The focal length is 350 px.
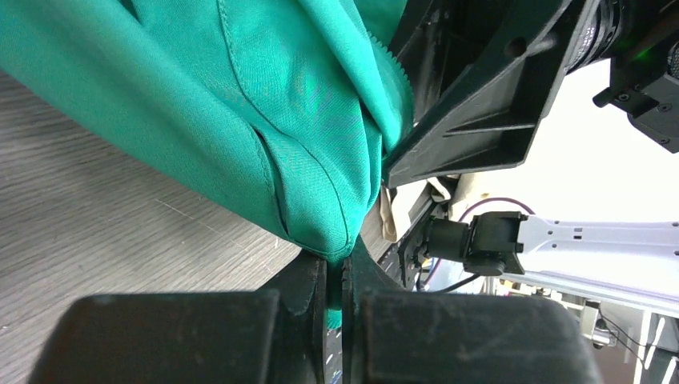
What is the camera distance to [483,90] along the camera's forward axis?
150mm

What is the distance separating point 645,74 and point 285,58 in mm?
226

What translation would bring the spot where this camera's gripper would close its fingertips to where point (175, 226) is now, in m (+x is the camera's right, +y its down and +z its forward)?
(-0.085, 0.000, 0.036)

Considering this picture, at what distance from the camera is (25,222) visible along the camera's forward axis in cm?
13.1

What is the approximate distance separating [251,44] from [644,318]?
111.6 cm

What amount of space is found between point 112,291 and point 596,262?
82.0 centimetres

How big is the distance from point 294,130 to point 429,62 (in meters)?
0.122

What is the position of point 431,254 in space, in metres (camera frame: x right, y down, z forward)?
(0.144, 0.094, 0.542)

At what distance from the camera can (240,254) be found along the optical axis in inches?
9.00

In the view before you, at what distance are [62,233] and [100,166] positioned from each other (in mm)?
32

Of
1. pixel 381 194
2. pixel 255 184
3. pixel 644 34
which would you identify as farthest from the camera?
pixel 381 194

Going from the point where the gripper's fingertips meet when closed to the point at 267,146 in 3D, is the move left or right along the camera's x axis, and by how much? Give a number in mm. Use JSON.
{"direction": "left", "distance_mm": 18}

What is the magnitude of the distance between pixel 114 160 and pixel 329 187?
11.2 centimetres

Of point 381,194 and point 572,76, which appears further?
point 572,76

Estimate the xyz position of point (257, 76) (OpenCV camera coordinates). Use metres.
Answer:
(-0.025, -0.036, 0.106)

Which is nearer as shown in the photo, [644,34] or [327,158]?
[327,158]

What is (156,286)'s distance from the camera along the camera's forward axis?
0.589ft

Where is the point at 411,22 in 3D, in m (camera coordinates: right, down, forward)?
(0.038, -0.090, 0.180)

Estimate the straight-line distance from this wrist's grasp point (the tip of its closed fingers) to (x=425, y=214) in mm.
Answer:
416

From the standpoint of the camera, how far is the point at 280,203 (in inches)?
4.00

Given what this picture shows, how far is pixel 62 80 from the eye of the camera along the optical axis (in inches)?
3.99

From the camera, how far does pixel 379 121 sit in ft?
0.449

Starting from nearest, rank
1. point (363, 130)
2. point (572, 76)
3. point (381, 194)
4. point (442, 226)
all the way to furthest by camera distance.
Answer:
1. point (363, 130)
2. point (381, 194)
3. point (442, 226)
4. point (572, 76)

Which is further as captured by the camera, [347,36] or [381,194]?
[381,194]

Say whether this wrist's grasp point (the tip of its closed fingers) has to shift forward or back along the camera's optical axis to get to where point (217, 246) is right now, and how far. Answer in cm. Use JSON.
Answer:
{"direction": "forward", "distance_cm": 6.2}

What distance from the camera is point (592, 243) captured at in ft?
1.322

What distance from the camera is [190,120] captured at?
96mm
